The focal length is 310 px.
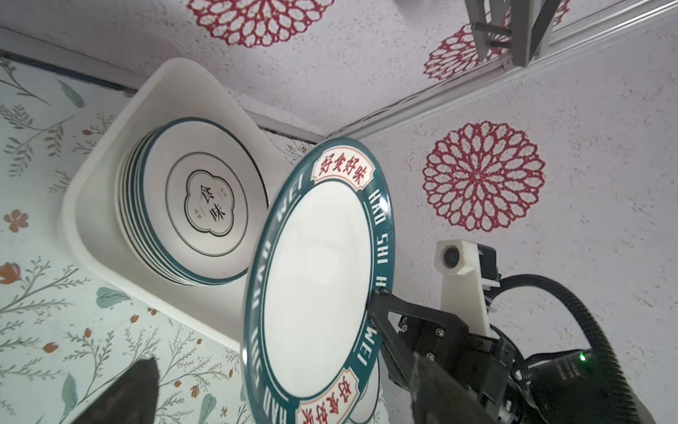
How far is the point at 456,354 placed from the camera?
0.797ft

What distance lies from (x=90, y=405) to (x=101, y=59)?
39.3 centimetres

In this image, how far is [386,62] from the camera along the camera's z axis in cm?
52.3

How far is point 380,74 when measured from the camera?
21.86 inches

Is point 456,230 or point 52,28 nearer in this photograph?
point 52,28

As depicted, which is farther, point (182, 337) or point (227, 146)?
point (227, 146)

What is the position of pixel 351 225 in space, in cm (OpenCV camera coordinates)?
(0.7, 0.9, 22.0)

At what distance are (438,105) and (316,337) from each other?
1.974 ft

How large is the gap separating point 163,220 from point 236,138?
14.1 centimetres

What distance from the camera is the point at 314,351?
19.6 cm

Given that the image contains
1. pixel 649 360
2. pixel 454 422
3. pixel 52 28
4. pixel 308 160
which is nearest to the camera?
pixel 454 422

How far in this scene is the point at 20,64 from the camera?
234mm

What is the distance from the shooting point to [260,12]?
333mm

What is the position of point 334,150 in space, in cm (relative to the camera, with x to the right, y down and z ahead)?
(-0.4, -3.3, 17.2)

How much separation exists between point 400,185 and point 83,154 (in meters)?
0.626

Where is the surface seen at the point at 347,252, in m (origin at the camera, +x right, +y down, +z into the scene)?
(0.004, 0.027, 0.224)

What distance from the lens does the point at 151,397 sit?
71 mm

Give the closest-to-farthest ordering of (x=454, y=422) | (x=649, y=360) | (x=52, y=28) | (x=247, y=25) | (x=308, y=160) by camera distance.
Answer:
(x=454, y=422) < (x=308, y=160) < (x=52, y=28) < (x=247, y=25) < (x=649, y=360)

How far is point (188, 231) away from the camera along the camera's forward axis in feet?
0.974

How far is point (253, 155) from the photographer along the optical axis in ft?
1.339

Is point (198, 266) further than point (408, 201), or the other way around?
point (408, 201)

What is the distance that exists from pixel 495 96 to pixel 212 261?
0.620 metres

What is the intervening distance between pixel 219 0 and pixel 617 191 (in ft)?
2.206
